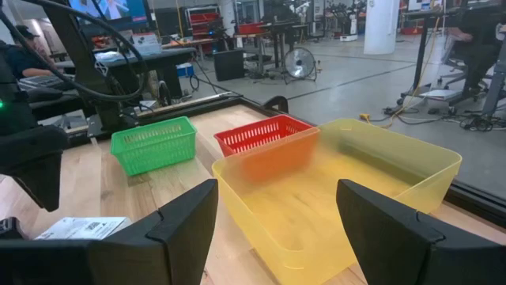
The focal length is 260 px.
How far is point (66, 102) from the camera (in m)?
0.807
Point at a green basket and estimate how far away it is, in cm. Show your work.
Position in the image: (150, 146)
Edges: (115, 156), (194, 136)
Size in the image = √((194 − 115)² + (156 − 136)²) = 81 px
Actual size ≈ 14.0 cm
Distance from the camera = focal length × actual size / size in the image = 260 × 14.0 / 81 = 44.9 cm
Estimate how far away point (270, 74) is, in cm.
479.1
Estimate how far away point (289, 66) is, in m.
4.495
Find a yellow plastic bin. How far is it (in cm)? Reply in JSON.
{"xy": [283, 208], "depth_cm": 34.6}
